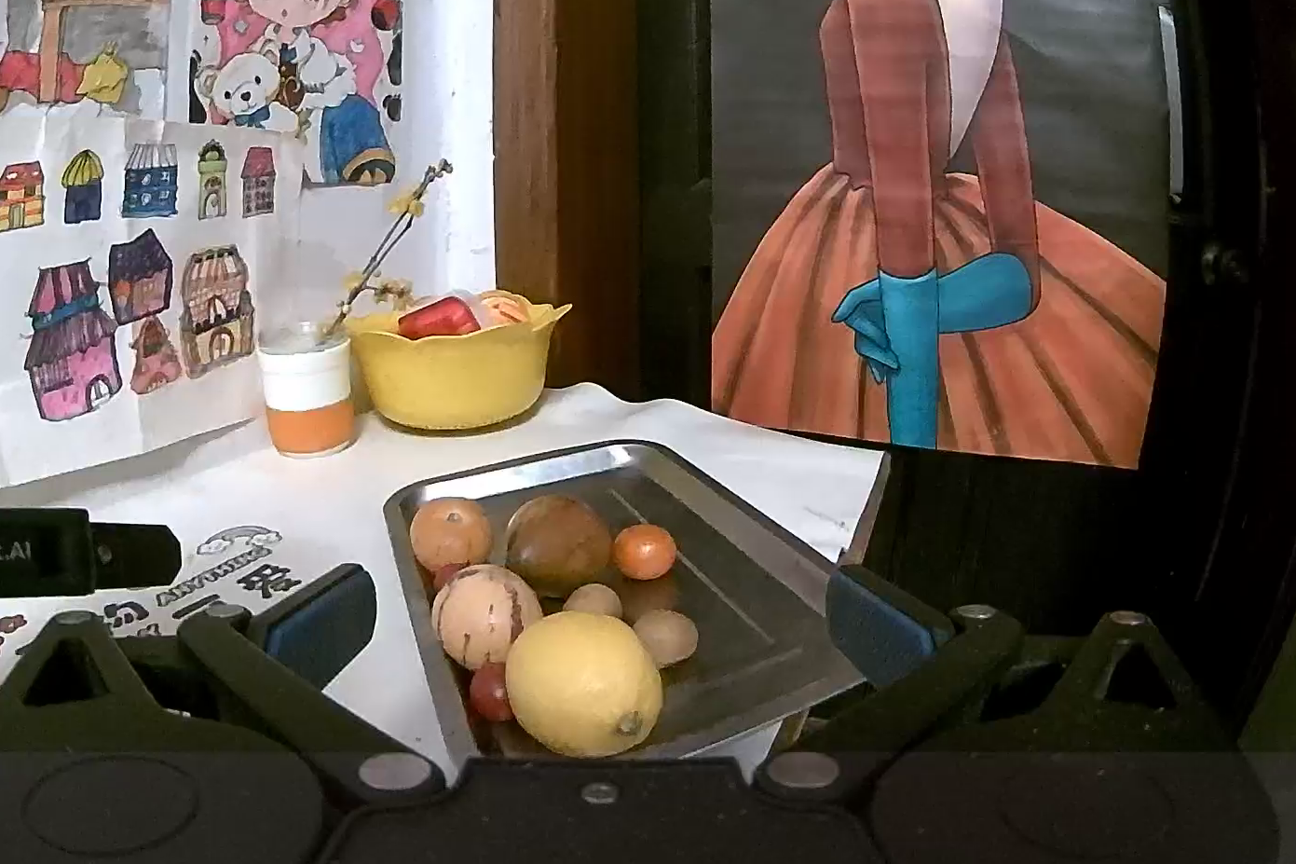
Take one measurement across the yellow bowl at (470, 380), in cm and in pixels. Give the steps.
Physical span ≈ 16.7 cm
Edge pixels: (364, 377), (547, 359)
Apparent span = √((547 - 364)² + (377 - 359)²) = 184 px
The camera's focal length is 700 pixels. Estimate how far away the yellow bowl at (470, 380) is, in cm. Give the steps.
Depth = focal length · physical span / apparent span = 700 · 16.7 / 184 = 63.5 cm
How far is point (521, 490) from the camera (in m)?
0.488
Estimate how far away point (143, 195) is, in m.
0.431
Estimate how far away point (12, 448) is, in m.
0.357
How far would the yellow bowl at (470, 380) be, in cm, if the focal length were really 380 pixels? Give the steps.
Depth = focal length · physical span / apparent span = 380 · 16.7 / 184 = 34.5 cm
